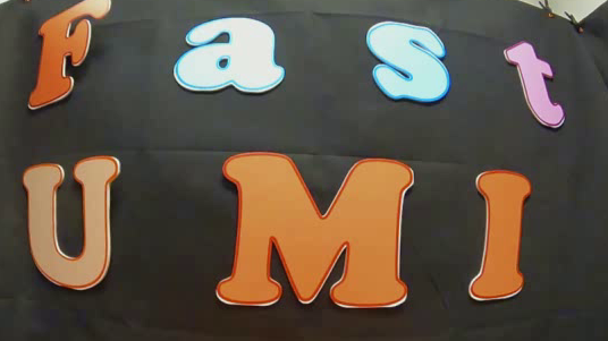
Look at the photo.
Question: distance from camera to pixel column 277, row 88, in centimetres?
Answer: 83.5 cm

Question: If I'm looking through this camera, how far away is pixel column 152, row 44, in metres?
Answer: 0.885 m

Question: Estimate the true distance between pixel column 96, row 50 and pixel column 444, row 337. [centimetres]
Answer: 118.1 cm

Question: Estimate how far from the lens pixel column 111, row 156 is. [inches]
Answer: 29.1 in

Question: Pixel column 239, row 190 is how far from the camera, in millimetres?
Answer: 710 mm

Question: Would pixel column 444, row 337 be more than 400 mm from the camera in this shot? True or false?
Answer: true

